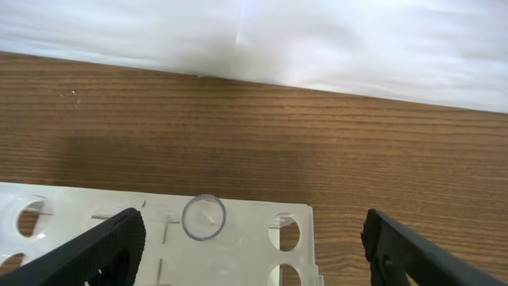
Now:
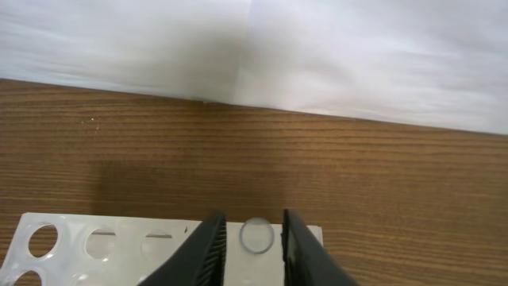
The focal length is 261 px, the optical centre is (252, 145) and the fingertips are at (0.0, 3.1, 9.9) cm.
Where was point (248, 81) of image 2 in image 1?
[246, 51]
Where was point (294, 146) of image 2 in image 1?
[297, 124]
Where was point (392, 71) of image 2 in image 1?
[405, 35]
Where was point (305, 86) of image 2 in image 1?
[309, 57]
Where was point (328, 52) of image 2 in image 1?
[335, 13]
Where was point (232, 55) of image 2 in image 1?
[230, 19]
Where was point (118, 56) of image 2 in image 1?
[99, 19]
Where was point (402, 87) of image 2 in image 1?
[415, 57]
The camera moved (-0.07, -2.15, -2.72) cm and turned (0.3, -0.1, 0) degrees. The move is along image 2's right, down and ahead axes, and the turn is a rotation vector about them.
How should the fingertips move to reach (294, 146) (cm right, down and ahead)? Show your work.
Match in image 1: (297, 124)
Lens distortion: small
With the camera's turn undone = (297, 124) rotated by (-0.3, 0.1, 0) degrees = (297, 125)
Shift in y = 125 - 146 = -21 px
Pixels from centre = 125 - 145 = -20 px
Depth = (focal length * move down - pixels from centre * move ahead) / shift = (261 * (-2.15) - (-20) * (-2.72)) / (-21) = (-561.15 - 54.4) / (-21) = -615.55 / (-21) = 29.3 cm
Right of the camera = (x - centre x) * depth / focal length = (294 - 252) * 29.3 / 261 = 4.7 cm
Down from the camera = (y - centre y) * depth / focal length = (146 - 145) * 29.3 / 261 = 0.1 cm
Offset = (right, down, depth) - fingertips = (4.7, 0.1, 29.3) - (0.0, 3.1, 9.9) = (4.7, -3.0, 19.4) cm
Would closing now pinch that exact spot? no
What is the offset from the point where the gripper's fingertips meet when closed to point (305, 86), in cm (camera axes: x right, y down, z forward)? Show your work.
Match in image 1: (309, 57)
Lens distortion: small
With the camera's turn undone = (309, 57) rotated by (-0.3, 0.1, 0) degrees = (309, 58)
Shift in y = 58 - 86 = -28 px
Pixels from centre = 58 - 145 = -87 px
Depth = (focal length * move down - pixels from centre * move ahead) / shift = (261 * (-2.15) - (-87) * (-2.72)) / (-28) = (-561.15 - 236.64) / (-28) = -797.79 / (-28) = 28.5 cm
Right of the camera = (x - centre x) * depth / focal length = (305 - 252) * 28.5 / 261 = 5.8 cm
Down from the camera = (y - centre y) * depth / focal length = (86 - 145) * 28.5 / 261 = -6.4 cm
Offset = (right, down, depth) - fingertips = (5.8, -6.4, 28.5) - (0.0, 3.1, 9.9) = (5.8, -9.5, 18.6) cm
Would closing now pinch that exact spot? no
